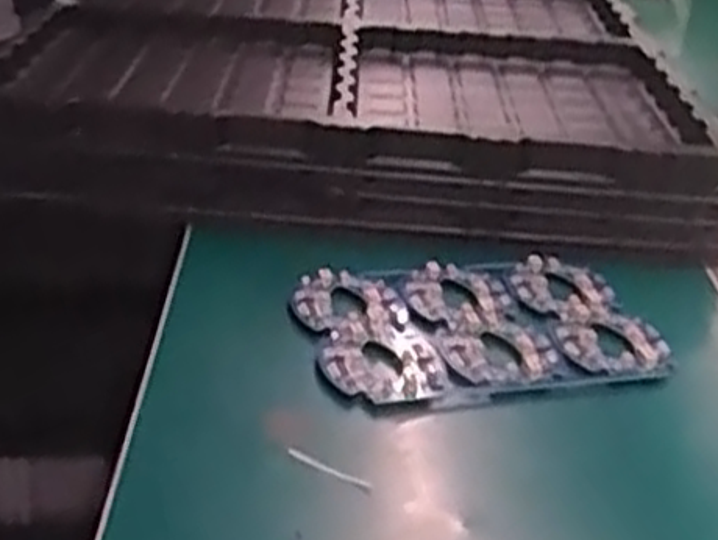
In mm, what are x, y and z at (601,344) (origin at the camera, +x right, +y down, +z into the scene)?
(139, 43, 637)

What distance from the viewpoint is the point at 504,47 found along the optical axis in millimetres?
1027

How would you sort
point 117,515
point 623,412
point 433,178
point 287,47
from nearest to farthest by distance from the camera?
point 117,515 → point 623,412 → point 433,178 → point 287,47

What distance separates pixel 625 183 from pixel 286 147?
22.8 cm

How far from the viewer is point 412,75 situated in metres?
0.950

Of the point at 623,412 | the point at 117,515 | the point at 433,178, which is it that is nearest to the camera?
the point at 117,515

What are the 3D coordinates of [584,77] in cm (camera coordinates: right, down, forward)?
(19.8, -16.9, 97.6)

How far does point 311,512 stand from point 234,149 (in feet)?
1.040

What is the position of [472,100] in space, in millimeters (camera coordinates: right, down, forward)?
(94, -140, 915)

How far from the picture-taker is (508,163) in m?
0.736

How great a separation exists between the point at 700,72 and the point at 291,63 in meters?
0.852

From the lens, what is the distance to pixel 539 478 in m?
0.529

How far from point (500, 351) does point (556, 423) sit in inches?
2.61

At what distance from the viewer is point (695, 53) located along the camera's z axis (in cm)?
159.3

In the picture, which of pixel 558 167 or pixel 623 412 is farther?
pixel 558 167

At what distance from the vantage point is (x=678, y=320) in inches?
29.04

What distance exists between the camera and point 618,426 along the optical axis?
1.894ft

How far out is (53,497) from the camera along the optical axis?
3.378 ft

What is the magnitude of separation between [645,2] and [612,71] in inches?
28.29

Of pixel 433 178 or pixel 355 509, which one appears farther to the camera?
pixel 433 178

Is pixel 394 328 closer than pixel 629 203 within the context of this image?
Yes

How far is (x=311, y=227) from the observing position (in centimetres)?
74.1

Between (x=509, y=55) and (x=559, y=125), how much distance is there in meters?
0.175
